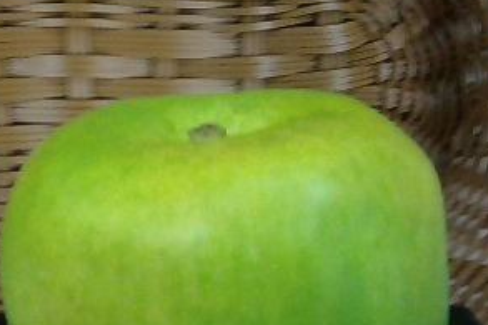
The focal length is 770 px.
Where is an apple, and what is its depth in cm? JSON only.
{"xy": [224, 262], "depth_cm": 12.5}
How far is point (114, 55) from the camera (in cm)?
28.1
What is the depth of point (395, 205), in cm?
13.0
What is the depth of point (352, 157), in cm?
13.4
